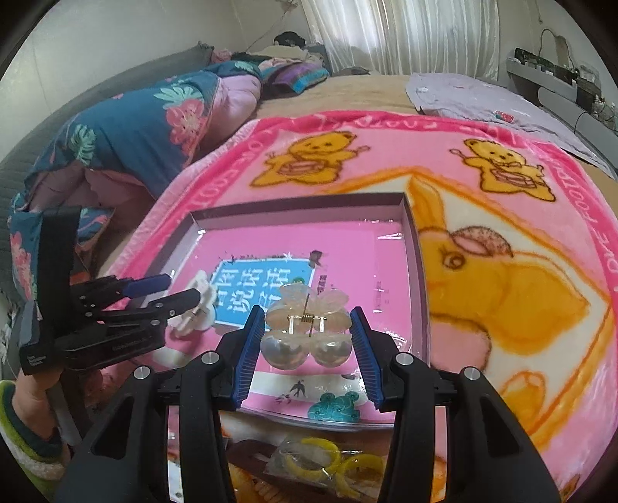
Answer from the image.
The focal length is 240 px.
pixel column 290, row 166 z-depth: 0.414 meters.
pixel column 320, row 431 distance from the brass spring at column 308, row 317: 0.105 meters.
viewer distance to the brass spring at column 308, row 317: 0.112 meters.
